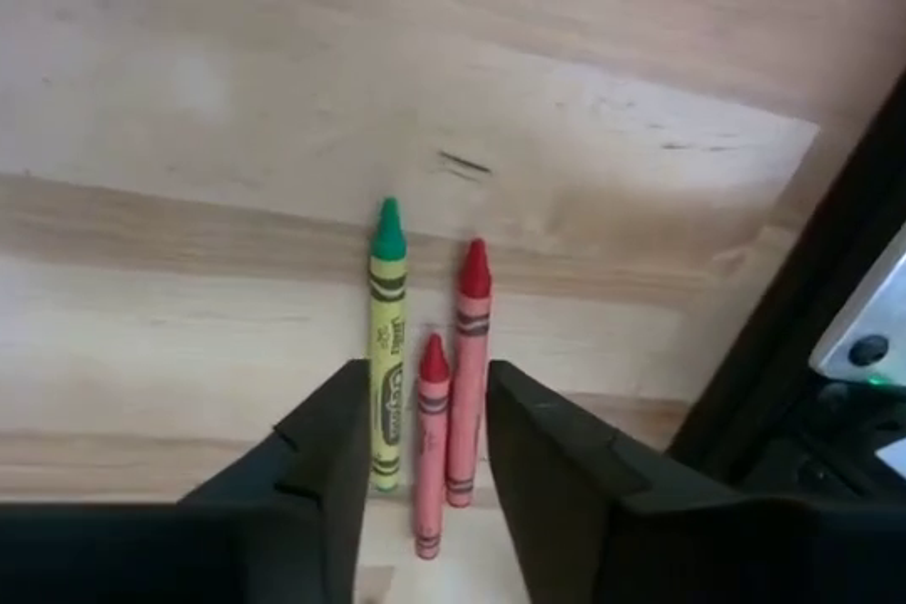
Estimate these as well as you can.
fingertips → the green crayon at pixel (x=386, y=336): 0.033 metres
